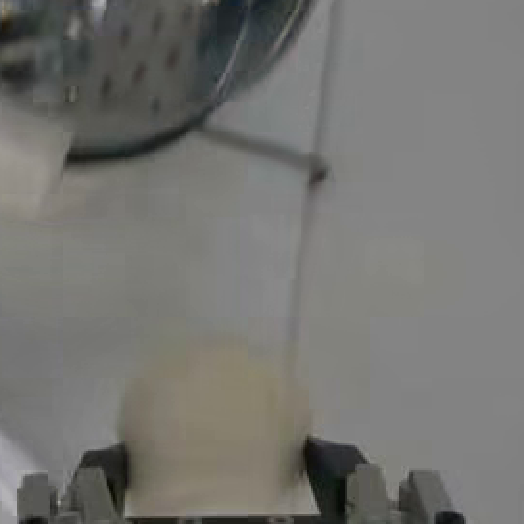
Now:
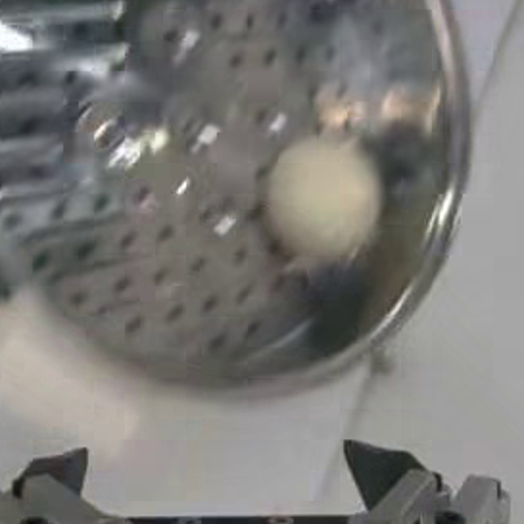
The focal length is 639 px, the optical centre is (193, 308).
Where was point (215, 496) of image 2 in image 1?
[183, 341]
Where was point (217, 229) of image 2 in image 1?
[92, 9]
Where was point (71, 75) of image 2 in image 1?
out of view
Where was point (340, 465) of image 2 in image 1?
[301, 291]
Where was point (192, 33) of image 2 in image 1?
out of view
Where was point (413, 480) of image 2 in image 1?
on the gripper
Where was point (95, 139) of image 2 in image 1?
out of view
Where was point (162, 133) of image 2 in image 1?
out of view
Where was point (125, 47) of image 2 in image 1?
out of view
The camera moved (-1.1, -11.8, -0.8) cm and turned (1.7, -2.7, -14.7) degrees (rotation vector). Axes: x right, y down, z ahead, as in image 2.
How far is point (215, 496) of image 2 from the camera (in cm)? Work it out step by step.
In image 1: (183, 341)
Lens distortion: small
Without the rotation = (183, 341) rotated by (-1.7, 2.7, 14.7) degrees = (202, 360)
Shift in y = 360 - 496 = -136 px
Pixels from centre = 360 - 308 = 52 px
Depth = (focal length × move down - pixels from centre × move ahead) / shift = (639 × (-11.8) - 52 × (-0.8)) / (-136) = (-7540.2 - (-41.6)) / (-136) = -7498.6 / (-136) = 55.1 cm
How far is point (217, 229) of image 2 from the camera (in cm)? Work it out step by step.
In image 1: (92, 9)
Lens distortion: small
Without the rotation = (92, 9) rotated by (-1.7, 2.7, 14.7) degrees = (199, 21)
Shift in y = 21 - 229 = -208 px
Pixels from centre = 21 - 308 = -287 px
Depth = (focal length × move down - pixels from centre × move ahead) / shift = (639 × (-11.8) - (-287) × (-0.8)) / (-208) = (-7540.2 - 229.6) / (-208) = -7769.8 / (-208) = 37.4 cm
